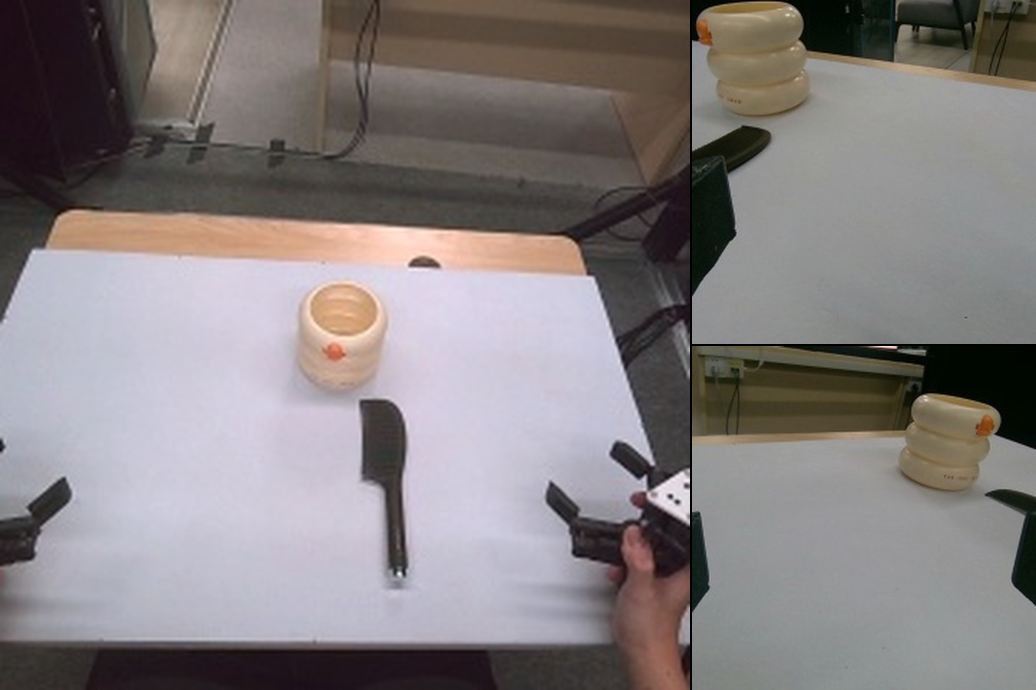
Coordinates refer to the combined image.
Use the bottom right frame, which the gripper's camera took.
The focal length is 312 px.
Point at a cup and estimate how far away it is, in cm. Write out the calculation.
Position in the image: (949, 441)
Edges: (907, 432), (987, 453)
Apparent size = sqrt((987 - 907)**2 + (453 - 432)**2) = 83 px
Physical size ~ 9.7 cm
Depth = focal length * physical size / apparent size = 312 * 9.7 / 83 = 36.5 cm
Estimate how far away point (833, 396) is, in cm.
176.6
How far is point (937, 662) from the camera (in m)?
0.178
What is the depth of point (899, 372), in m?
1.810
